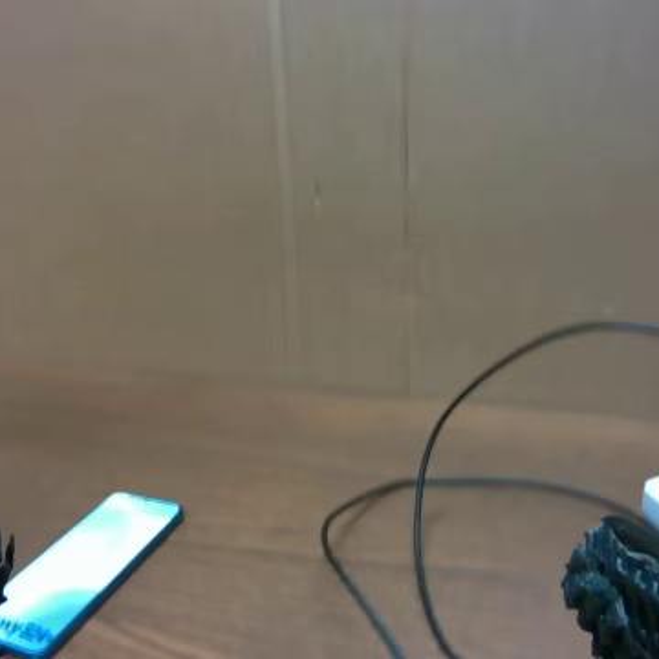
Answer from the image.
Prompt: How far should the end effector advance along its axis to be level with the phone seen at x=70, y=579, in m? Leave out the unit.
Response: 0.233

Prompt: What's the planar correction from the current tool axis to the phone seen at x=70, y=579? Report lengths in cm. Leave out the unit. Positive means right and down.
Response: -16.6, 26.5

